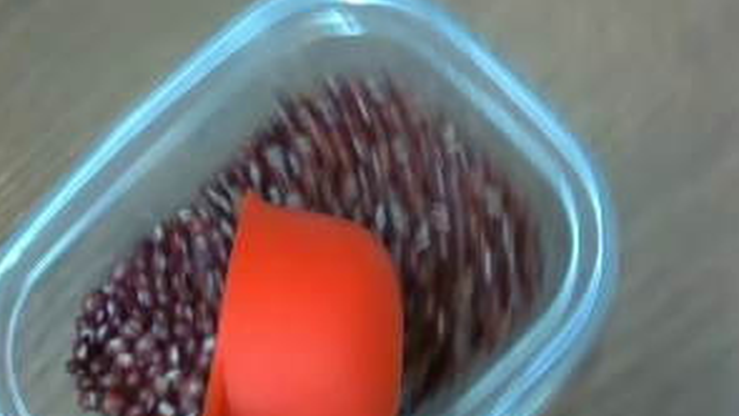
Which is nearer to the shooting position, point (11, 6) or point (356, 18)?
point (356, 18)

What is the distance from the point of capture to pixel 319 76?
23.7cm

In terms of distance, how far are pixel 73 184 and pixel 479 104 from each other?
10.3cm

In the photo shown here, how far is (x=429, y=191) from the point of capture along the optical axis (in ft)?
0.766

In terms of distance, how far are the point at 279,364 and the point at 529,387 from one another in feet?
0.279

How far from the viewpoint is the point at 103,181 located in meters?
0.206

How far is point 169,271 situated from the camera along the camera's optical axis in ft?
0.780

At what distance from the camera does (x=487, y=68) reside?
0.197 meters

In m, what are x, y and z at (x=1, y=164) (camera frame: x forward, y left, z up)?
(0.283, 0.135, 0.017)

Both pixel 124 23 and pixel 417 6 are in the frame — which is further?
pixel 124 23

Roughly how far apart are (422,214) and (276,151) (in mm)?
46

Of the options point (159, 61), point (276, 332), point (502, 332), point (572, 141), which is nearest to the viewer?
point (276, 332)

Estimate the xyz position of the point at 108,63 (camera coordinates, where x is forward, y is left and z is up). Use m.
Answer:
(0.286, 0.094, 0.052)

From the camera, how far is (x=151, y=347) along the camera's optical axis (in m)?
0.235

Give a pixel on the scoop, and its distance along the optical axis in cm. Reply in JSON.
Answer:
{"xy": [306, 364], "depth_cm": 12.1}

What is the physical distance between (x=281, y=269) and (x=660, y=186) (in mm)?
169

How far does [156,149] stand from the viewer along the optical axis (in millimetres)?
213

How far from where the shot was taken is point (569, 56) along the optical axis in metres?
0.273
